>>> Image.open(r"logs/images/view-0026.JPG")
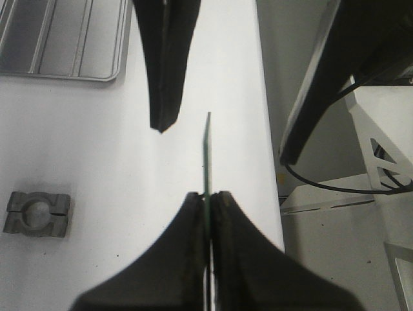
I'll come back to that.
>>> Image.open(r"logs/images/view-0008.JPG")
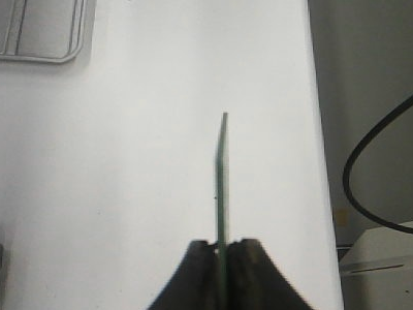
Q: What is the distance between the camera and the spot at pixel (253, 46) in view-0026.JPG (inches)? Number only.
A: 16.5
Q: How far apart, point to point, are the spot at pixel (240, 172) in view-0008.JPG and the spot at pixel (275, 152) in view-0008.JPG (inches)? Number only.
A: 1.2
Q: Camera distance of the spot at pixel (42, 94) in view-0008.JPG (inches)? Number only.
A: 14.2
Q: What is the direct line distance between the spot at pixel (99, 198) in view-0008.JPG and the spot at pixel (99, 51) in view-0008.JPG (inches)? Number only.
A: 4.6
